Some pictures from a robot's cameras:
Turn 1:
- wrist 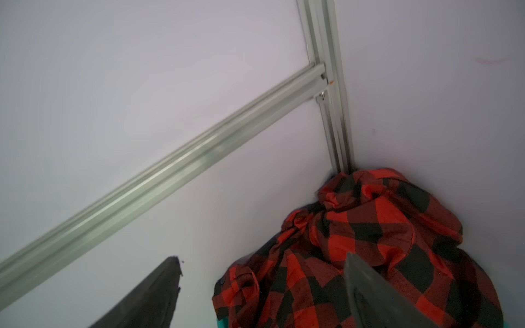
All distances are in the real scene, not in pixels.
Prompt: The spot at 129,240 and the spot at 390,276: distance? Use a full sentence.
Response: A straight line from the spot at 129,240 to the spot at 390,276 would be 36 centimeters long.

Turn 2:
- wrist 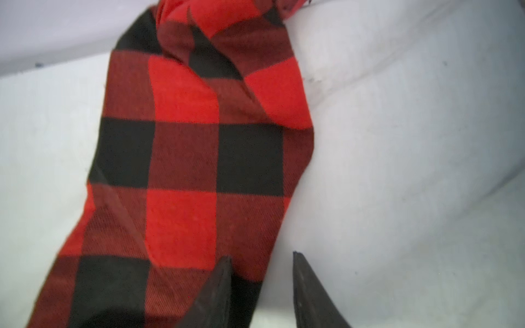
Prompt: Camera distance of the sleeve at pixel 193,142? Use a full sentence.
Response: Seen from the camera, the sleeve at pixel 193,142 lies at a depth of 11 centimeters.

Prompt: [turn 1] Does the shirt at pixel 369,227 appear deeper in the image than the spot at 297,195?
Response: No

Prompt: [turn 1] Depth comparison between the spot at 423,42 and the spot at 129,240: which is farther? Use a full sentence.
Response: Of the spot at 423,42 and the spot at 129,240, the more distant from the viewpoint is the spot at 129,240.

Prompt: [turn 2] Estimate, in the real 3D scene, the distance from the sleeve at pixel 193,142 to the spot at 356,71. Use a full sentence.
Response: Taking depth into account, the sleeve at pixel 193,142 and the spot at 356,71 are 10 centimeters apart.

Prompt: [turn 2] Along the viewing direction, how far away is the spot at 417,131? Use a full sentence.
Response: Relative to the camera, the spot at 417,131 sits at a depth of 10 centimeters.

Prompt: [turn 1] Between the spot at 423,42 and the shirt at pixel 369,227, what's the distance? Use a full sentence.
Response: The Euclidean distance from the spot at 423,42 to the shirt at pixel 369,227 measures 22 centimeters.

